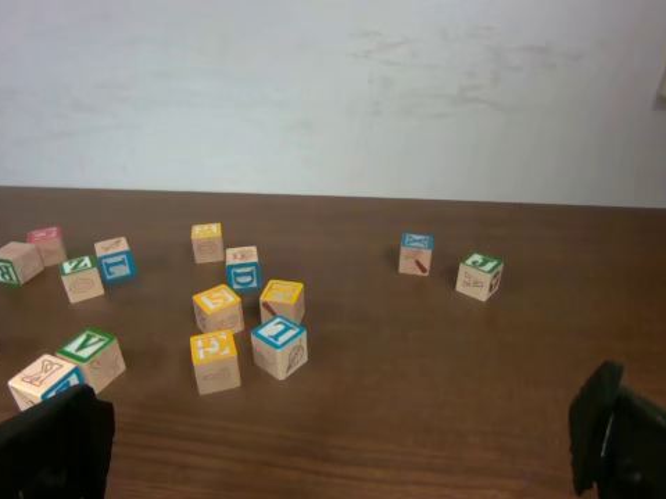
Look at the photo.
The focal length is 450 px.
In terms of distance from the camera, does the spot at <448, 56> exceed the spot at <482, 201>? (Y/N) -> N.
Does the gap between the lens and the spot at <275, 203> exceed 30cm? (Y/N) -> Y.
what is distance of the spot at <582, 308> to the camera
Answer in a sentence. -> The range from the camera to the spot at <582, 308> is 41.1cm.
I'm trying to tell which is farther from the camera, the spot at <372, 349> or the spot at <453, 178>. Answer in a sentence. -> Seen from the camera, of the spot at <372, 349> and the spot at <453, 178> the further one is the spot at <453, 178>.
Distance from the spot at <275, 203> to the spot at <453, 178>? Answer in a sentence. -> Taking depth into account, the spot at <453, 178> and the spot at <275, 203> are 24.1cm apart.
